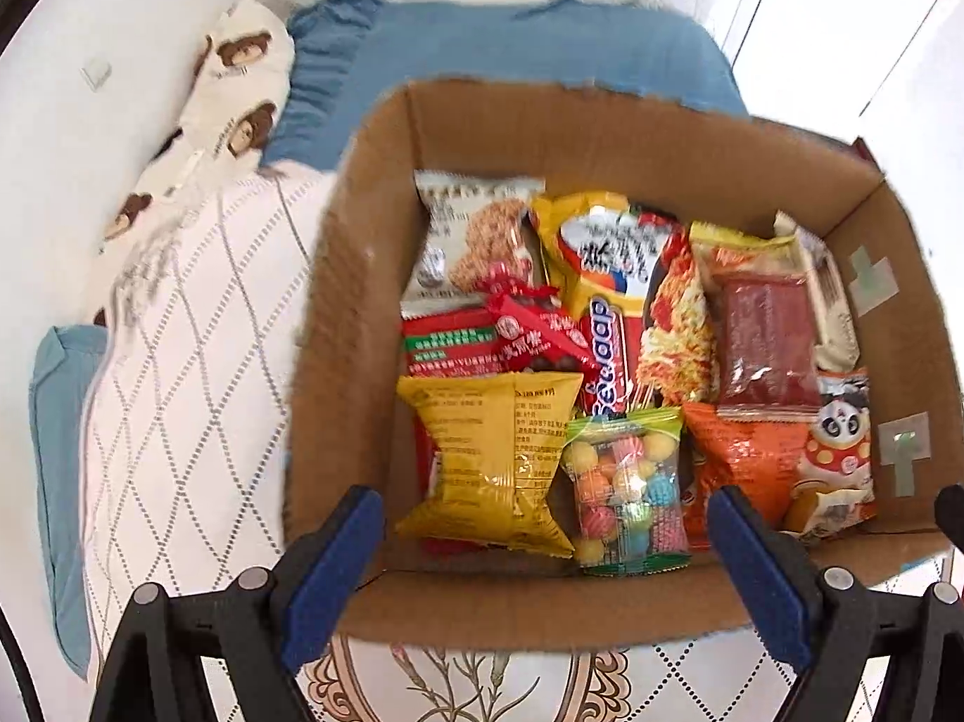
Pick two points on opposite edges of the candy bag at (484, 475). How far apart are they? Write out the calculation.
Physical span ≈ 7.5 cm
Edge pixels: (481, 543), (489, 377)
Span in pixels = √((489 - 481)² + (543 - 377)²) = 166 px
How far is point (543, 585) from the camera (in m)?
0.187
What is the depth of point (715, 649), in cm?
21.1
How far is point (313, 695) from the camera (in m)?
0.193
